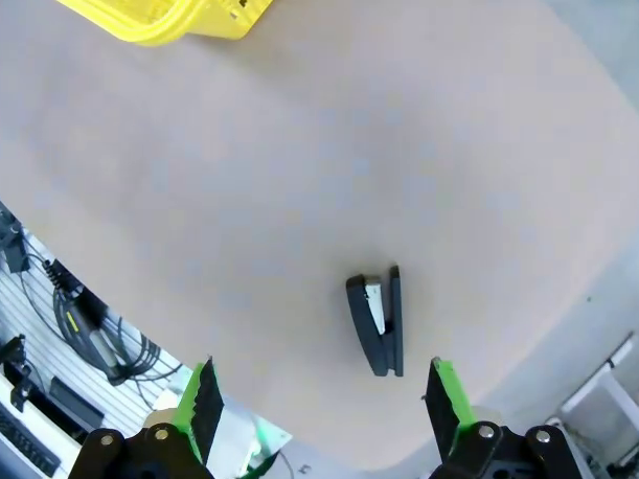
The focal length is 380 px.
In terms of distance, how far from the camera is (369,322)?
1.240 ft

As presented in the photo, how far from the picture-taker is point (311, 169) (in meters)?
0.368

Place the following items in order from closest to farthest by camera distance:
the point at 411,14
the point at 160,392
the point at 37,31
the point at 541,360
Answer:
the point at 411,14, the point at 37,31, the point at 160,392, the point at 541,360

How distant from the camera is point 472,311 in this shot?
39.4 cm

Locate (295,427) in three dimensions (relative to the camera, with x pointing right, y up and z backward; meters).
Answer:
(-0.032, -0.248, -0.460)

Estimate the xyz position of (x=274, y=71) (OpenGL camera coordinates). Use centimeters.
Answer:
(-4.3, 16.3, -34.3)

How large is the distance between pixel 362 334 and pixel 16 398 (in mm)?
852

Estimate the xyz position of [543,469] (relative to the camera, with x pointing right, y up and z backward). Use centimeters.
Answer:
(5.8, -5.9, -7.3)

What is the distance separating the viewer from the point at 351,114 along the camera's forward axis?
0.349 m

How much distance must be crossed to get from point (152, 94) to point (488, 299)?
0.428 metres

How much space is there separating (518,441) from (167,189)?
0.387 m

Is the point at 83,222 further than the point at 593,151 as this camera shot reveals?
Yes

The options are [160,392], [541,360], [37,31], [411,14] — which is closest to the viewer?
[411,14]

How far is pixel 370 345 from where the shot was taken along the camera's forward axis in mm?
386

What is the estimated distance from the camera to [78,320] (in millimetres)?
564

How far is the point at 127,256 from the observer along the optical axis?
1.353 feet

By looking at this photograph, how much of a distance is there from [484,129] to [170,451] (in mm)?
366

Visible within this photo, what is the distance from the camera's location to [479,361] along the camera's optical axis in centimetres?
41.1

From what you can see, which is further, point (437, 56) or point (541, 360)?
point (541, 360)

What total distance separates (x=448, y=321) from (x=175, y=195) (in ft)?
1.080

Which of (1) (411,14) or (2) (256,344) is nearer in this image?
(1) (411,14)

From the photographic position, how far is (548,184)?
0.348 m

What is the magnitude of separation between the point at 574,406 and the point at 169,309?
184.6 cm
